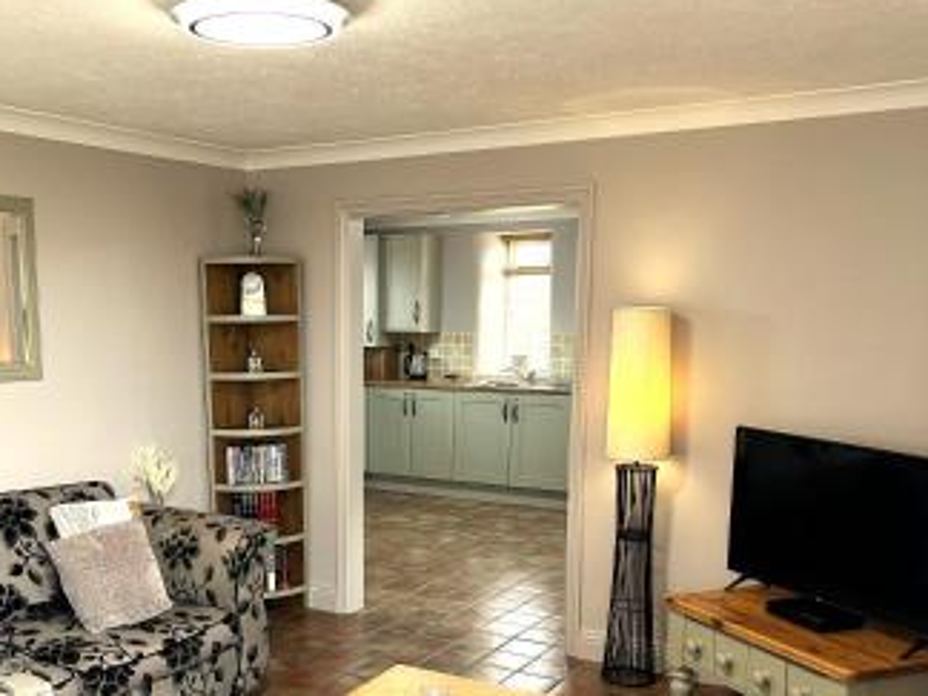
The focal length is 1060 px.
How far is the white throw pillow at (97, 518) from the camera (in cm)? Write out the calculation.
Endpoints: (52, 524), (132, 502)
Real span ≈ 32.9 cm
Apparent span = √((132 − 52)² + (524 − 502)²) = 83 px
Distance from the camera = focal length × real span ÷ apparent span = 1060 × 32.9 ÷ 83 = 420.2 cm
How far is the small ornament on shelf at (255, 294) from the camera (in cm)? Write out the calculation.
Endpoints: (254, 270), (254, 317)
Real span ≈ 22.8 cm
Apparent span = 317 − 270 = 47 px
Distance from the camera = focal length × real span ÷ apparent span = 1060 × 22.8 ÷ 47 = 514.2 cm
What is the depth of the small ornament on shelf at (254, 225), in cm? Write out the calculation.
Endpoints: (251, 187), (251, 254)
Real span ≈ 33.3 cm
Apparent span = 254 − 187 = 67 px
Distance from the camera = focal length × real span ÷ apparent span = 1060 × 33.3 ÷ 67 = 526.8 cm
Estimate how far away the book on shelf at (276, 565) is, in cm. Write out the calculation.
Endpoints: (276, 542), (280, 594)
Real span ≈ 26.9 cm
Apparent span = √((280 − 276)² + (594 − 542)²) = 52 px
Distance from the camera = focal length × real span ÷ apparent span = 1060 × 26.9 ÷ 52 = 548.3 cm
